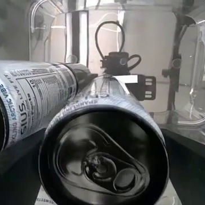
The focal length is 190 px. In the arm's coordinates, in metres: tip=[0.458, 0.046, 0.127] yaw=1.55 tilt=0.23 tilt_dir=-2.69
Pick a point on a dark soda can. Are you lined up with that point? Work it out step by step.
Dark soda can: at (103, 154)
Spot straight below the gripper: (108, 136)
Error right in the picture ≈ -0.002 m
Error up in the picture ≈ 0.004 m
Picture right, in the arm's axes = (cos(yaw), sin(yaw)) = (cos(1.55), sin(1.55)) = (0.021, 1.000)
Picture up, in the arm's axes = (-sin(yaw), cos(yaw)) = (-1.000, 0.021)
Move = error right × picture right + error up × picture up = -0.002 × (0.021, 1.000) + 0.004 × (-1.000, 0.021) = (-0.004, -0.002) m
Target = tip + move = (0.458, 0.046) + (-0.004, -0.002) = (0.454, 0.044) m
Length of the move = √((-0.004)² + (-0.002)²) = 0.004 m
Lined up (within 0.02 m)? 0.004 < 0.02, so yes
